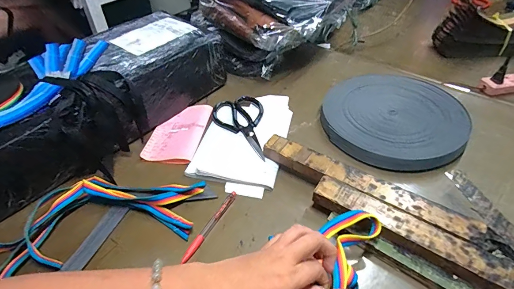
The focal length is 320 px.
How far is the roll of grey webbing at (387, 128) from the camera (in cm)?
61.5
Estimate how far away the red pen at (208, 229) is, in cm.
47.2
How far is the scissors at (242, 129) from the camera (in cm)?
61.7
